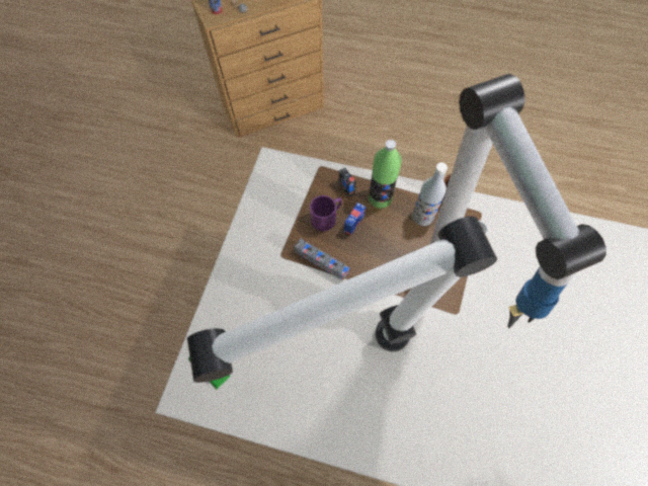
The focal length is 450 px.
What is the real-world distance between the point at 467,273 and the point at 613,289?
908 millimetres

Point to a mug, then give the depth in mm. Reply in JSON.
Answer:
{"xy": [323, 210], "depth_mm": 1605}

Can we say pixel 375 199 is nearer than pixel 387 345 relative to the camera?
No

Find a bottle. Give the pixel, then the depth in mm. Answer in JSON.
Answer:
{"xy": [384, 175], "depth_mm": 1426}

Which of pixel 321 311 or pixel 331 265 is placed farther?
pixel 331 265

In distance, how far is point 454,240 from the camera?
840mm

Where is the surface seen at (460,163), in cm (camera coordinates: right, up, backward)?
(30.0, 17.5, -98.2)

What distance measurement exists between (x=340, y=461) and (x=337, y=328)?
14.98 inches

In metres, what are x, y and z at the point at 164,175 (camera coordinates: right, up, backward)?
(-0.959, 0.405, -2.676)

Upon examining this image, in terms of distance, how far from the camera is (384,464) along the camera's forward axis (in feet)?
4.111

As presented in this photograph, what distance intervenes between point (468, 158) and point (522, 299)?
324mm

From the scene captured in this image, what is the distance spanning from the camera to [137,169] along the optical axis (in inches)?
106.22

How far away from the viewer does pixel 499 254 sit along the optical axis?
1.526m

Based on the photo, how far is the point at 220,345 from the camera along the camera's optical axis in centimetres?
91.2

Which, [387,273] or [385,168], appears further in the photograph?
[385,168]

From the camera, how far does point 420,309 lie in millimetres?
1090

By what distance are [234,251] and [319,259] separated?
30.4cm

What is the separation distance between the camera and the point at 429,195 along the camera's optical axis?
1.408 metres

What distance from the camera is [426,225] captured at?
62.05 inches

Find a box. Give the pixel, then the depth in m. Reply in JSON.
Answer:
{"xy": [322, 259], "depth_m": 1.476}
